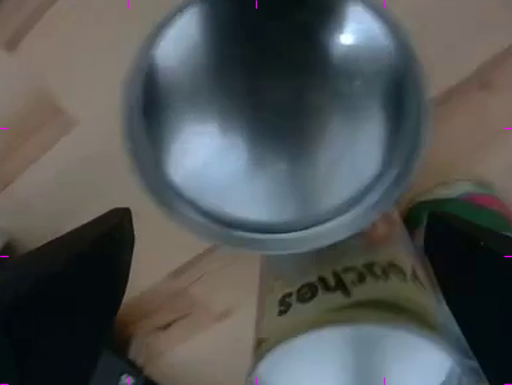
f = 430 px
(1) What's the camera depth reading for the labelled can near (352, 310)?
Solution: 12.5 cm
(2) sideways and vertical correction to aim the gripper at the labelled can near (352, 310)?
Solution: right: 2.0 cm and down: 3.0 cm
